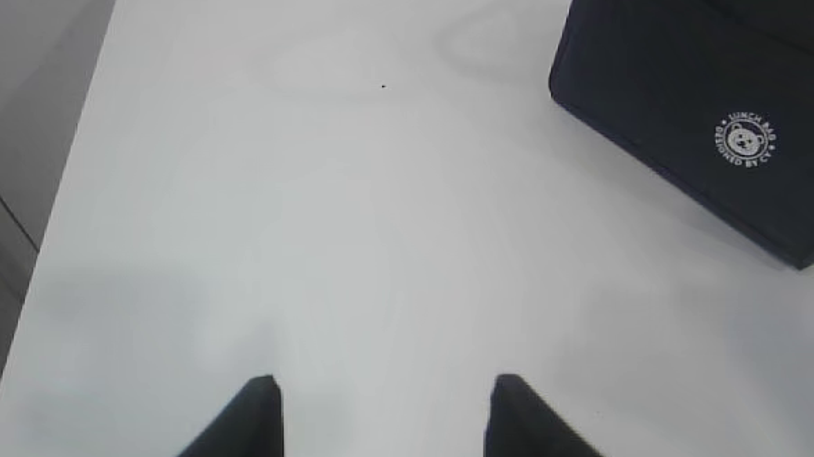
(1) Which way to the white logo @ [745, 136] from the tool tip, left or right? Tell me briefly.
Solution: Right, no doubt.
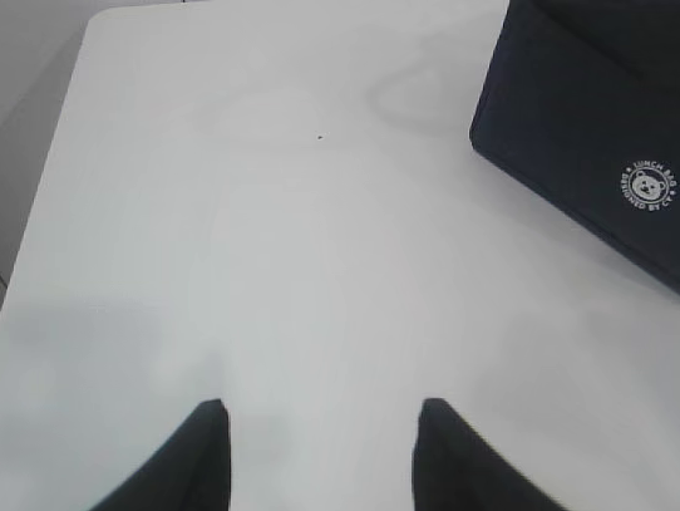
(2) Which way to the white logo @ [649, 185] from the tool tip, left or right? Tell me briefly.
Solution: Right, no doubt.
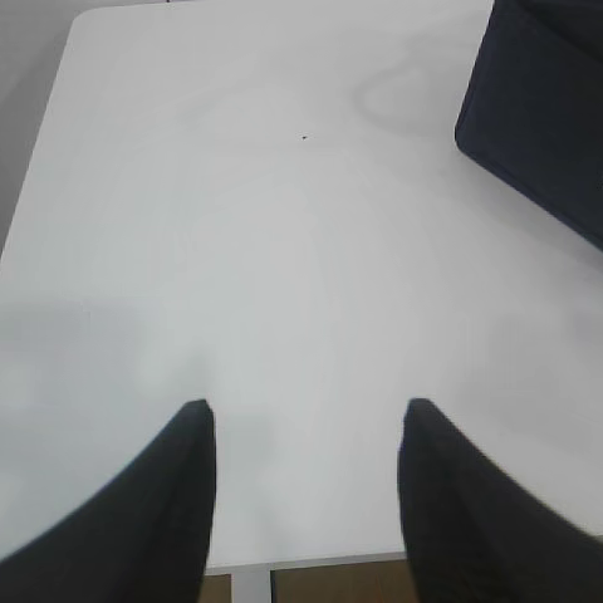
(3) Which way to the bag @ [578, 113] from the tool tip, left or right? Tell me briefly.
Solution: Right, no doubt.
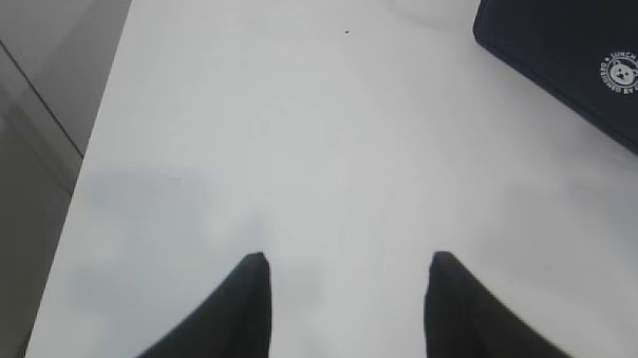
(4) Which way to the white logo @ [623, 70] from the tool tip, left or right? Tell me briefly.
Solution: Right, no doubt.
